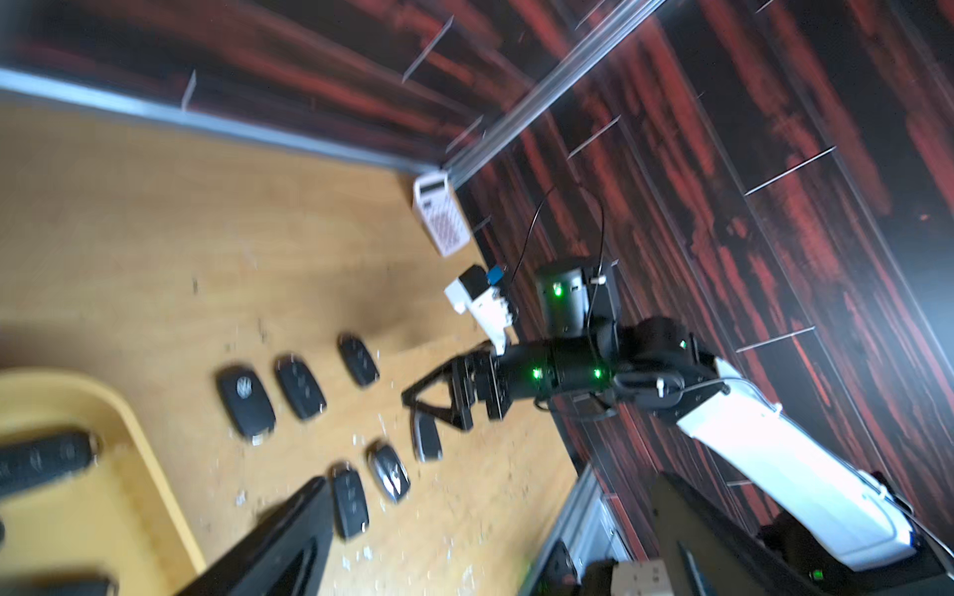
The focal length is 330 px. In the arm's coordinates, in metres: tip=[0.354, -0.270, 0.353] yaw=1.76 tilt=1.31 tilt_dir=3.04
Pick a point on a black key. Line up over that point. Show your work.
Black key: pixel (296, 379)
Going straight down, the gripper lands at: (197, 565)
Gap right in the picture ≈ 0.024 m
Gap up in the picture ≈ 0.160 m
Picture right, in the arm's axes = (cos(yaw), sin(yaw)) = (cos(1.76), sin(1.76)) = (-0.188, 0.982)
Picture up, in the arm's axes = (-sin(yaw), cos(yaw)) = (-0.982, -0.188)
Move = gap right × picture right + gap up × picture up = 0.024 × (-0.188, 0.982) + 0.160 × (-0.982, -0.188) = (-0.162, -0.007) m
Target = tip + move = (0.354, -0.270) + (-0.162, -0.007) = (0.192, -0.277) m
Length of the move = √((-0.162)² + (-0.007)²) = 0.162 m
Lined up to begin with (within 0.02 m)? 0.162 ≥ 0.02, so no
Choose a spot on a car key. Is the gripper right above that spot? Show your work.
Car key: pixel (356, 354)
Going straight down, the gripper lands at: (197, 565)
Gap right in the picture ≈ 0.081 m
Gap up in the picture ≈ 0.217 m
Picture right, in the arm's axes = (cos(yaw), sin(yaw)) = (cos(1.76), sin(1.76)) = (-0.188, 0.982)
Picture up, in the arm's axes = (-sin(yaw), cos(yaw)) = (-0.982, -0.188)
Move = gap right × picture right + gap up × picture up = 0.081 × (-0.188, 0.982) + 0.217 × (-0.982, -0.188) = (-0.228, 0.039) m
Target = tip + move = (0.354, -0.270) + (-0.228, 0.039) = (0.126, -0.231) m
Length of the move = √((-0.228)² + 0.039²) = 0.231 m
Lined up (within 0.02 m)? 0.231 ≥ 0.02, so no
